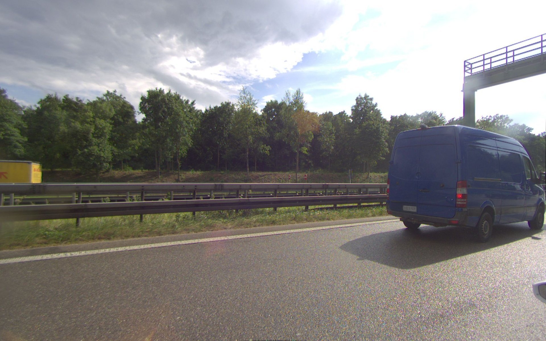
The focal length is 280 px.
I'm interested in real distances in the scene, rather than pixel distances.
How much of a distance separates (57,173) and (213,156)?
3125 centimetres

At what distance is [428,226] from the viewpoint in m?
6.05

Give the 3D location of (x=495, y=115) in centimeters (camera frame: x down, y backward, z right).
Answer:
(-1502, -7678, 6042)

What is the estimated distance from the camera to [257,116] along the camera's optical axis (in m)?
52.9

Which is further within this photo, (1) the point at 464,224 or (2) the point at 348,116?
(2) the point at 348,116

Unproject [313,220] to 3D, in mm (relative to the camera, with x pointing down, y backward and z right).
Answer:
(1448, -8781, 1215)

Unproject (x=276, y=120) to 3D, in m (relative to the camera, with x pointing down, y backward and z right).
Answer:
(-11.95, -66.87, 0.35)

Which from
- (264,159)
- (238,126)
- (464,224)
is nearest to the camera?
(464,224)

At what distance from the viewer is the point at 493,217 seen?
6.94m

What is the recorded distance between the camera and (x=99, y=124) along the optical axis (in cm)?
4133

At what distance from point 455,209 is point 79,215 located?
811 cm

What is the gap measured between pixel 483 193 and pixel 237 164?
62918mm

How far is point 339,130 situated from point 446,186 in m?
65.6

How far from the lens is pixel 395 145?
272 inches

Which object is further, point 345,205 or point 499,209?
point 345,205

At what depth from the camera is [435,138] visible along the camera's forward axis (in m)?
6.15

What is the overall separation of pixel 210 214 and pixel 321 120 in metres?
69.0

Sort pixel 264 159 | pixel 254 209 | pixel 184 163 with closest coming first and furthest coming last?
pixel 254 209
pixel 264 159
pixel 184 163

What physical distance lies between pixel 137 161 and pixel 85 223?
6225 centimetres

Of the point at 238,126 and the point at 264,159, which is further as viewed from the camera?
the point at 264,159

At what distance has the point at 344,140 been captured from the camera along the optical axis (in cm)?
6867

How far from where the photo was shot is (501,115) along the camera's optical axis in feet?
251

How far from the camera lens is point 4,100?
41.9 m
